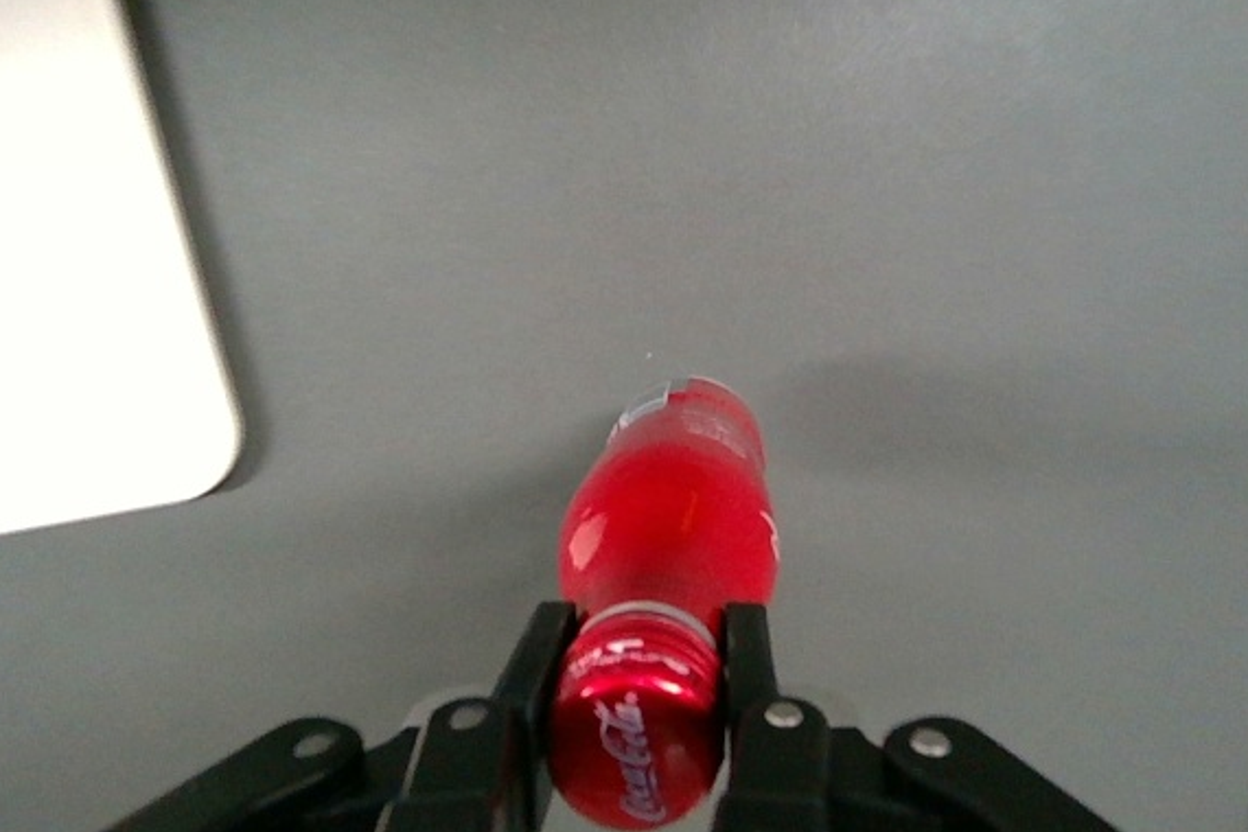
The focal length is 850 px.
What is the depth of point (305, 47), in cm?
36.6
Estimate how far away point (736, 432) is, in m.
0.218
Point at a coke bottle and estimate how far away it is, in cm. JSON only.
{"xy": [668, 535], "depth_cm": 15.8}
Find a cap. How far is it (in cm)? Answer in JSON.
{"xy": [633, 714], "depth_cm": 11.4}
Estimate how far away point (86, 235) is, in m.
0.378
